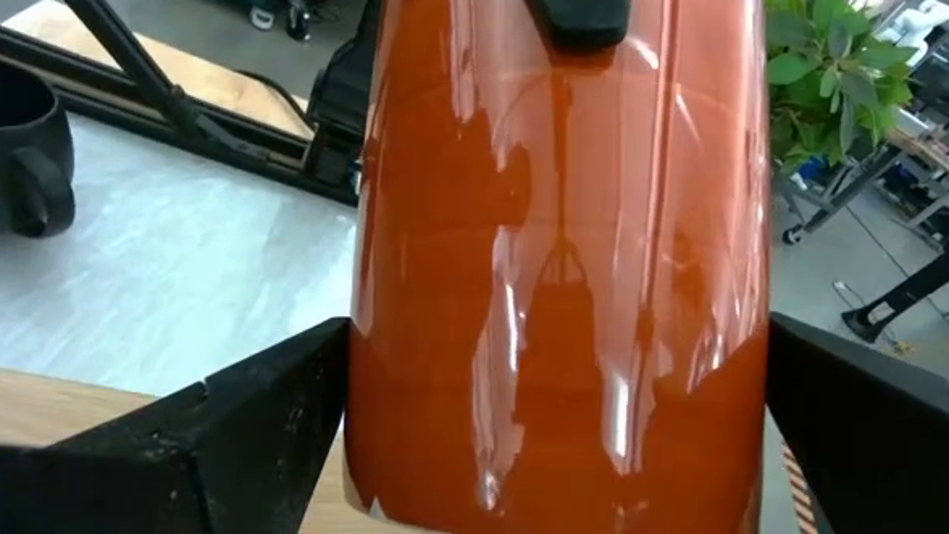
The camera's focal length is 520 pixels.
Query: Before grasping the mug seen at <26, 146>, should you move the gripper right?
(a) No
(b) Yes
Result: (a) No
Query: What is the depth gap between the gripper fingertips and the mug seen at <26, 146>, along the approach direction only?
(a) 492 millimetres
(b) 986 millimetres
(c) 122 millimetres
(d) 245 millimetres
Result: (d) 245 millimetres
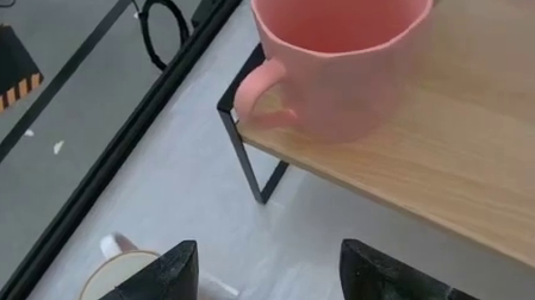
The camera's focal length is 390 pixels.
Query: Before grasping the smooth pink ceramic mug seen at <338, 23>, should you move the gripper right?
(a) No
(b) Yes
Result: (b) Yes
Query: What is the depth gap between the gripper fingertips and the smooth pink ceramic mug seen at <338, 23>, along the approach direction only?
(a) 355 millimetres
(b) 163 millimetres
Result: (b) 163 millimetres
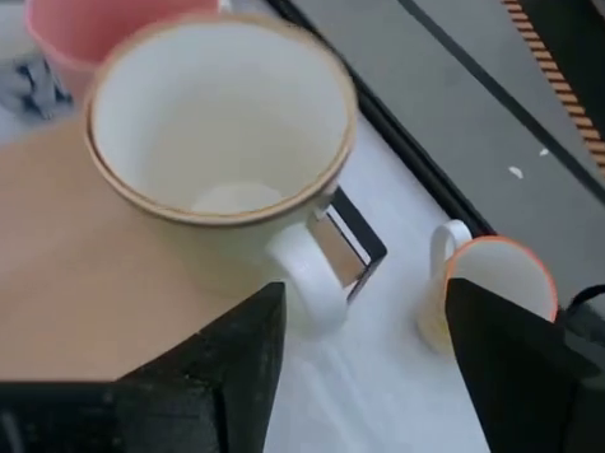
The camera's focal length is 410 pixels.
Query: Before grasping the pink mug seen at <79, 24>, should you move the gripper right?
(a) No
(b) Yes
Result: (a) No
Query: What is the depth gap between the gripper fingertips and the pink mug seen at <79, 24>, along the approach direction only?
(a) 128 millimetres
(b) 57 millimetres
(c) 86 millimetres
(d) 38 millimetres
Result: (a) 128 millimetres
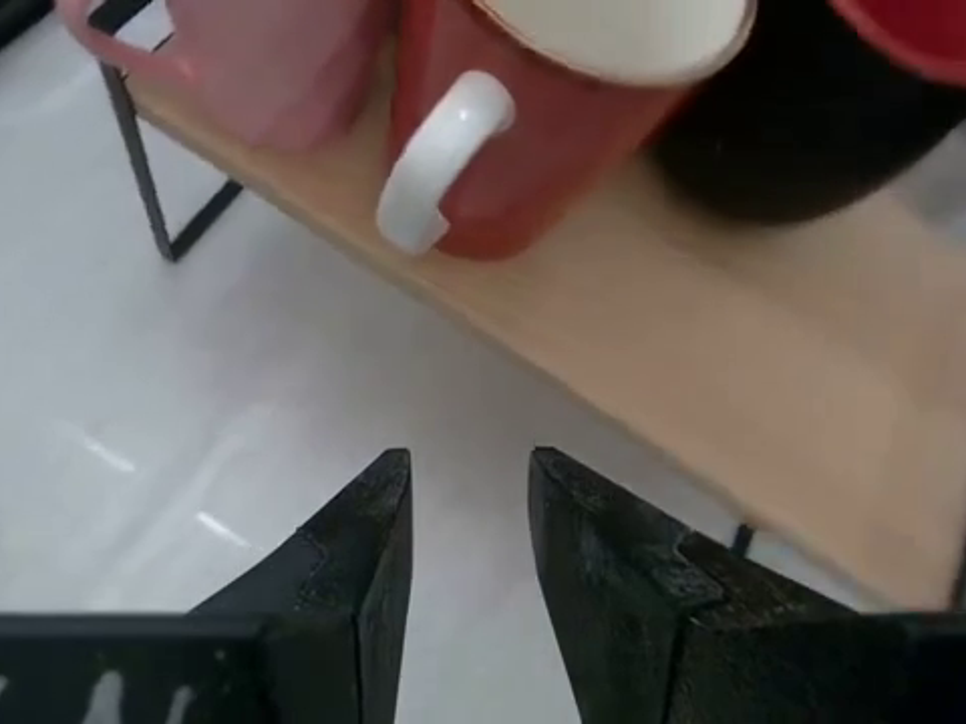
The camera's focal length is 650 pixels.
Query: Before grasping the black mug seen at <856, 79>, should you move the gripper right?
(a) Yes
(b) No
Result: (a) Yes
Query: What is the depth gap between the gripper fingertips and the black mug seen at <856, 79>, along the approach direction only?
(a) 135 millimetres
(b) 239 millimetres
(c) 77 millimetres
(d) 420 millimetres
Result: (a) 135 millimetres
